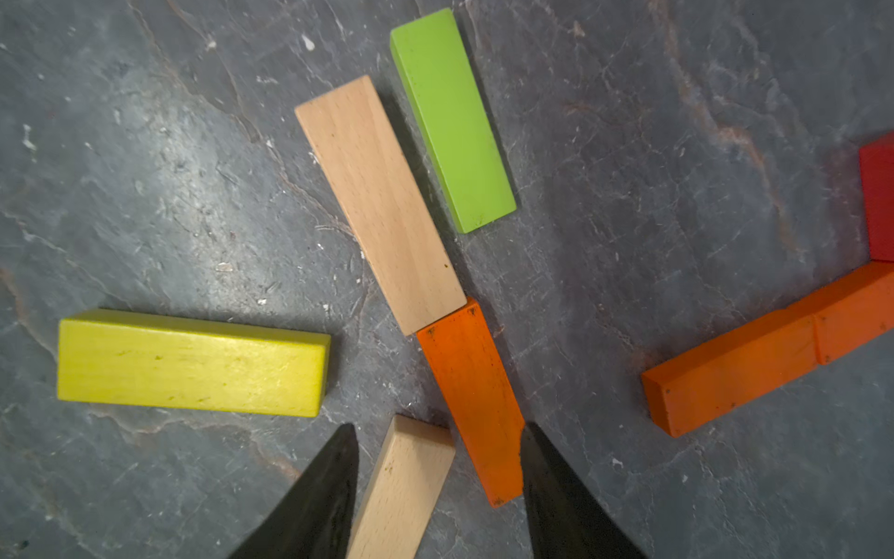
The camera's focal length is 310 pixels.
Taken left-right from the claw, the yellow block near <132, 357> is located 0.12 m left.
The side of the gripper that the plain tan wooden block near <346, 125> is on is the left.
The gripper's remaining advance to be level with the plain tan wooden block near <346, 125> is 0.06 m.
Relative to where the gripper currently aims, the green block near <426, 43> lies 0.01 m left and 0.11 m up.
